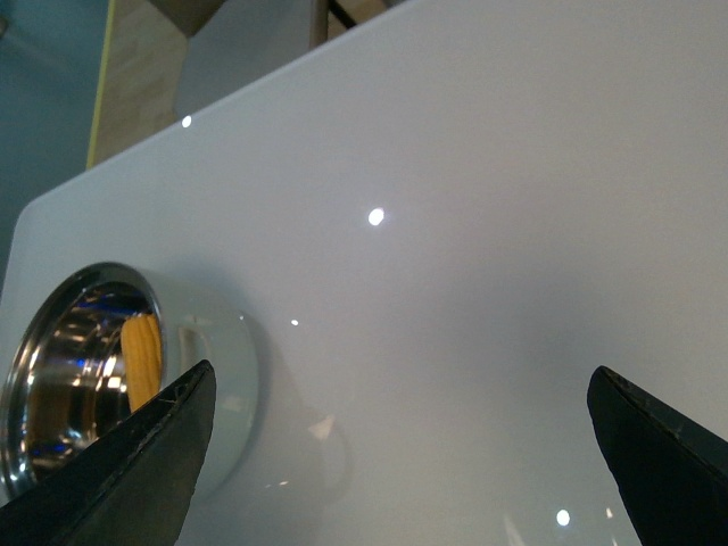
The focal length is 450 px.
Query: am i right that the point at (506, 444) is further from camera than the point at (381, 129)
Answer in JSON.
Result: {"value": false}
Query: i need the depth for the point at (433, 129)
Use cm. Round it. Answer in JSON.
Result: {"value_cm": 49}
Query: Estimate how far from the lens the point at (168, 228) is. Use cm. Round it. Answer in JSON.
Result: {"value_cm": 63}
Query: What's the range from the camera to the point at (414, 118)? Use cm. Round it. Answer in JSON.
Result: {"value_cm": 50}
